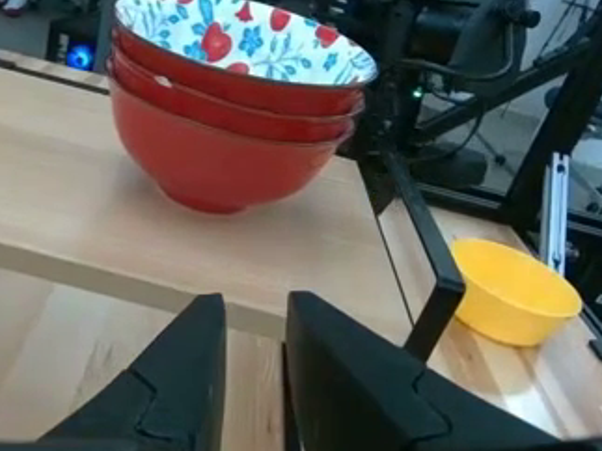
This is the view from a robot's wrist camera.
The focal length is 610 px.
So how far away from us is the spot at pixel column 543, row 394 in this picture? 51.4 centimeters.
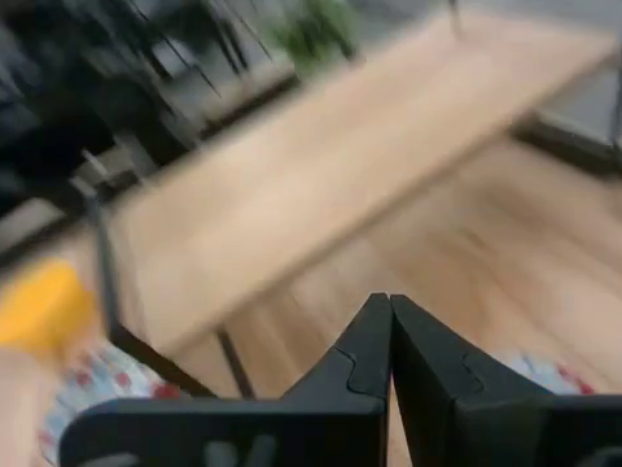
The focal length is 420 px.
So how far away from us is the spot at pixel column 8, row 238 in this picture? 72.8 centimeters.
